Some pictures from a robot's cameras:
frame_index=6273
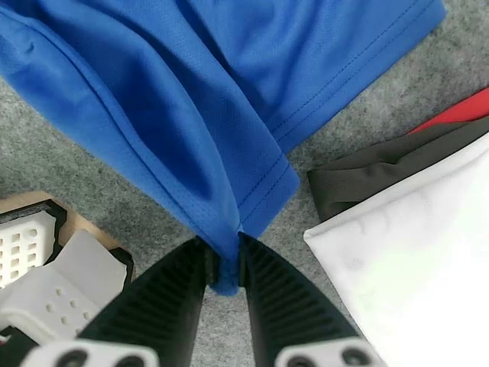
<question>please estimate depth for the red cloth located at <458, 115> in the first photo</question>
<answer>Approximately 0.221 m.</answer>
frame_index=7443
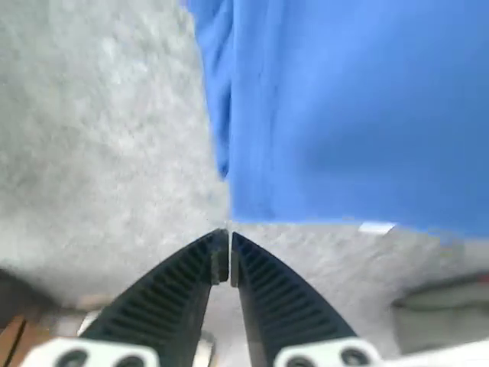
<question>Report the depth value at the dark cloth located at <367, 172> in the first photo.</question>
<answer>It's 0.211 m away.</answer>
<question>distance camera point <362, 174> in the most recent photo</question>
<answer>It's 0.185 m away.</answer>
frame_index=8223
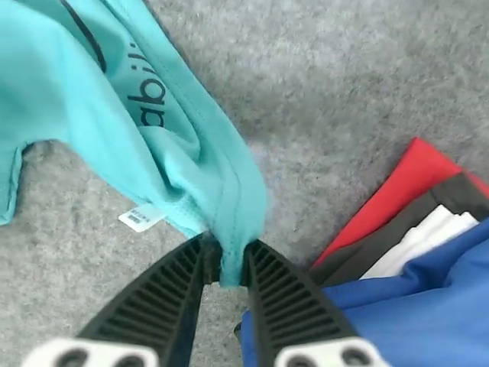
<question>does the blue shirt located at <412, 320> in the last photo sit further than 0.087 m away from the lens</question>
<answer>yep</answer>
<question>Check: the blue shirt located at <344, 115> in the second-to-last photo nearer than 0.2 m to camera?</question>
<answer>yep</answer>
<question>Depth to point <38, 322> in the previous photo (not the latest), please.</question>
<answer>I'd estimate 0.274 m.</answer>
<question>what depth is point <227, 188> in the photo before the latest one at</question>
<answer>Its depth is about 0.196 m.</answer>
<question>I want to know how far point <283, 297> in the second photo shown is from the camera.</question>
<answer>Looks like 0.096 m.</answer>
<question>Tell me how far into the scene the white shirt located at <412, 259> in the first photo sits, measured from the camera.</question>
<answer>Roughly 0.204 m from the viewpoint.</answer>
